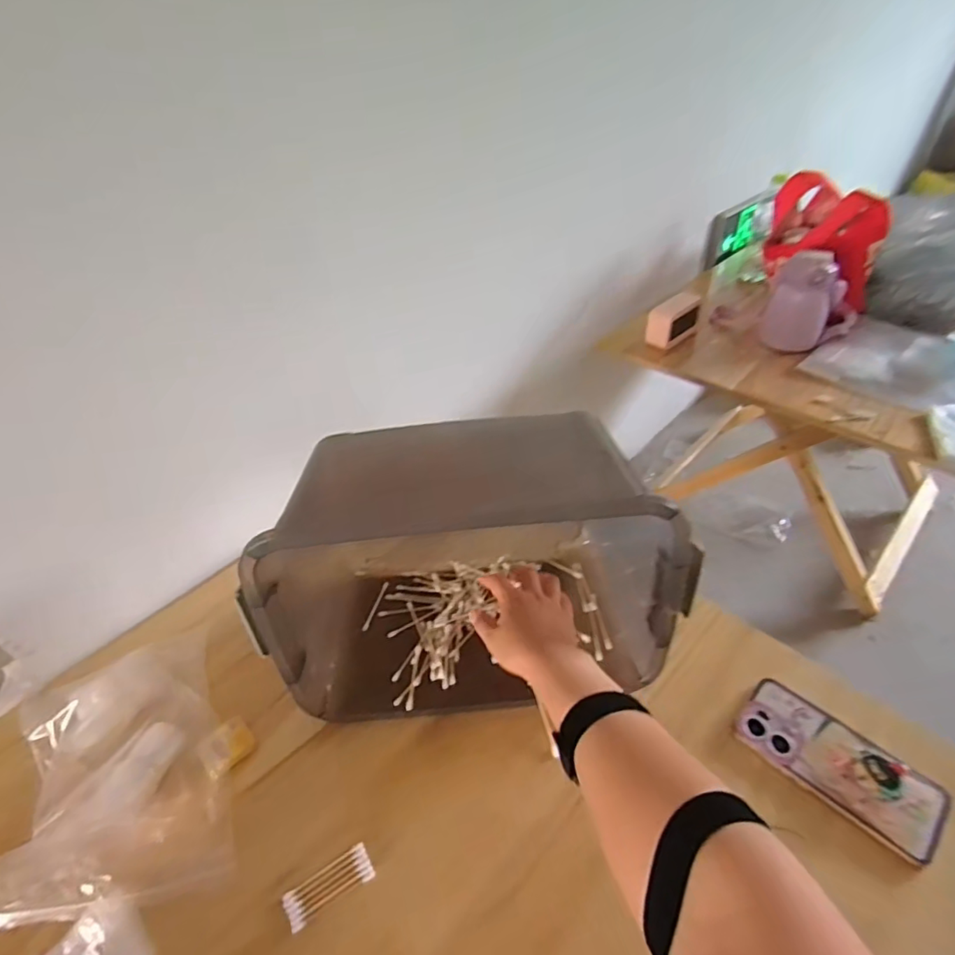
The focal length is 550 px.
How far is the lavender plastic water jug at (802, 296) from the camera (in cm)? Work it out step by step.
Edge pixels: (807, 250), (807, 353)
Actual size across the line of sight ~ 19.9 cm
Apparent size = 353 - 250 = 103 px
Distance from the camera = focal length * actual size / apparent size = 550 * 19.9 / 103 = 106.3 cm
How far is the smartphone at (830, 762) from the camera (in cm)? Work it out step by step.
Edge pixels: (747, 699), (942, 836)
Actual size across the line of sight ~ 21.5 cm
Apparent size = sqrt((942 - 747)**2 + (836 - 699)**2) = 238 px
Distance from the camera = focal length * actual size / apparent size = 550 * 21.5 / 238 = 49.7 cm
